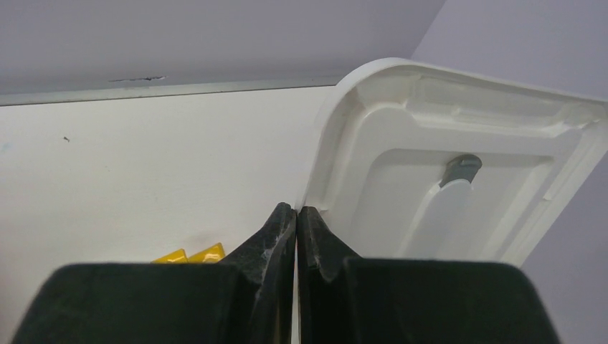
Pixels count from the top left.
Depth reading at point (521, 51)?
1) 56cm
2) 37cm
2

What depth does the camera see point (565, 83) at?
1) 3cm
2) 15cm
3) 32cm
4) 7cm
3

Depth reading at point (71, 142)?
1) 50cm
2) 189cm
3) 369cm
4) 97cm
1

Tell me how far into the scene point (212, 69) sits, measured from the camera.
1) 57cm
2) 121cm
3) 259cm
1

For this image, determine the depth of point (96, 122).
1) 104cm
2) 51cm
2

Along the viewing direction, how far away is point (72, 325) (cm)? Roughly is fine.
3cm.

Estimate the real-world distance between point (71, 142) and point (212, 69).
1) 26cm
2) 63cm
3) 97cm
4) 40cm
1

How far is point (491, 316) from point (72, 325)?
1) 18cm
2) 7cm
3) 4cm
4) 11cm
3

